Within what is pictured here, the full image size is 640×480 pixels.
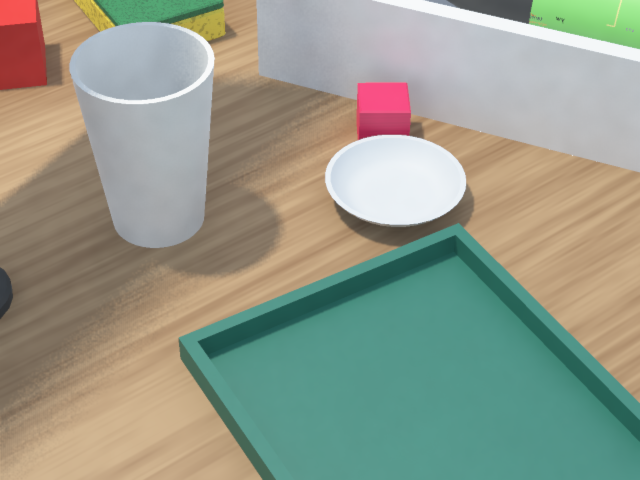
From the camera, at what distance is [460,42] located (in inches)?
28.60

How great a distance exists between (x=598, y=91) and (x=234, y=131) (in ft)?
0.719

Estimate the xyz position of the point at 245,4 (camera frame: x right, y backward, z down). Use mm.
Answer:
(-52, -868, -165)

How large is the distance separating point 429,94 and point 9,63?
265mm

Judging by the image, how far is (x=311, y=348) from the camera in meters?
0.624

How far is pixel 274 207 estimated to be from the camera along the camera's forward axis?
708 millimetres

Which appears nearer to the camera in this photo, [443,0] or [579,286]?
[579,286]

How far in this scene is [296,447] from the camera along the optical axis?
57.8cm

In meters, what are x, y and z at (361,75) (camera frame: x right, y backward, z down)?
(0.026, -0.771, -0.103)

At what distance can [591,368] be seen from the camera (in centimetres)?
59.8

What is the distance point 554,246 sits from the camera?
0.685 m

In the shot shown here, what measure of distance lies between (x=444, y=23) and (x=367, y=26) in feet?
0.164

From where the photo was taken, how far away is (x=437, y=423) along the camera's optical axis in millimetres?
589

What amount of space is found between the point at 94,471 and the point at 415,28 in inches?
12.83

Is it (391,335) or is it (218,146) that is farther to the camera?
(218,146)

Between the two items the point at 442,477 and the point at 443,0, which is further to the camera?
the point at 443,0

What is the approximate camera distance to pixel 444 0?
0.868m
